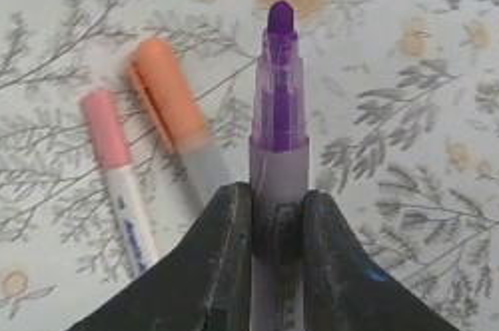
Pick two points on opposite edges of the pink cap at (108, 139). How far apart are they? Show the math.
Actual span ~ 2.9 cm
Opposite edges: (94, 93), (116, 166)
Span in the image = sqrt((116 - 94)**2 + (166 - 93)**2) = 76 px
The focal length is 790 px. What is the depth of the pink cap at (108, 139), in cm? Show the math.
Distance = focal length * actual span / span in the image = 790 * 2.9 / 76 = 30.1 cm
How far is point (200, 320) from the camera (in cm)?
8.5
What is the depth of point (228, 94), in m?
0.338
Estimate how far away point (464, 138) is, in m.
0.406
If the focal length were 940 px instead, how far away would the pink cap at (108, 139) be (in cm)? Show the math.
Distance = focal length * actual span / span in the image = 940 * 2.9 / 76 = 35.9 cm
